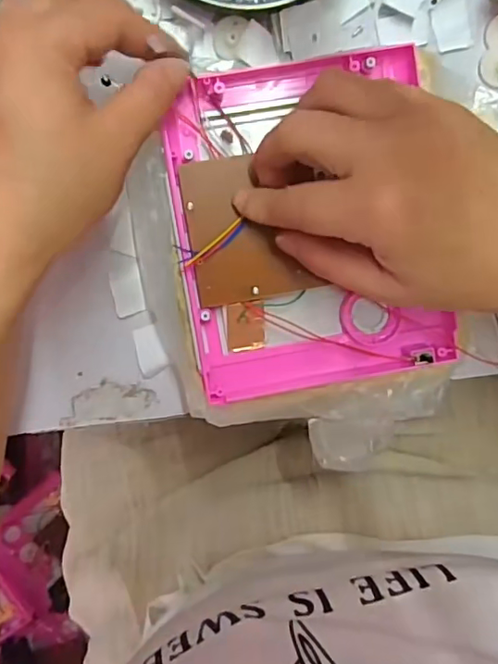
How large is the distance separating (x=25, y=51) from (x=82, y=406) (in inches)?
7.84

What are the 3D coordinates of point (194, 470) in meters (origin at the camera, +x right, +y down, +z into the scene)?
(-0.040, 0.100, 0.419)

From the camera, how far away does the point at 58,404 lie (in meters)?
0.321

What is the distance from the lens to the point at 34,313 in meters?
0.308

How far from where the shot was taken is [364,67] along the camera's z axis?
0.851 feet

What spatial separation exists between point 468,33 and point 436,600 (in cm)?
29.2

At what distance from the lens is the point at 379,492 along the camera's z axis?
1.253 ft

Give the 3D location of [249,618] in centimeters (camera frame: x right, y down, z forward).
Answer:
(0.0, 12.0, 25.0)

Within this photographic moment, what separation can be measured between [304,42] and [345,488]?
0.281 meters

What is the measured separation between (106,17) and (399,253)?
0.148 meters

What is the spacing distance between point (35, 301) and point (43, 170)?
0.134 metres

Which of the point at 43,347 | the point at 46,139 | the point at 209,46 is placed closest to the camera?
the point at 46,139

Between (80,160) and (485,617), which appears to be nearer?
(80,160)

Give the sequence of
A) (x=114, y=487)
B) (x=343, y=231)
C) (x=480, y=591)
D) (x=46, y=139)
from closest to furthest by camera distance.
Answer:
(x=46, y=139)
(x=343, y=231)
(x=480, y=591)
(x=114, y=487)

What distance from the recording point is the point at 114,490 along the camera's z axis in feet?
1.391

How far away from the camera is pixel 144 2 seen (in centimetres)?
27.7

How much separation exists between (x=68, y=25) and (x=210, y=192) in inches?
3.98

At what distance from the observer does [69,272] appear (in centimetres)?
30.5

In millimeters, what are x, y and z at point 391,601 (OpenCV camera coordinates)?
(61, 114, 252)

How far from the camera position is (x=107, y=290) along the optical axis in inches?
12.14

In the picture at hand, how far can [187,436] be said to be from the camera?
0.416 meters

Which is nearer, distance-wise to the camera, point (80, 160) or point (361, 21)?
point (80, 160)

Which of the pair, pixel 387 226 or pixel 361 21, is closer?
pixel 387 226
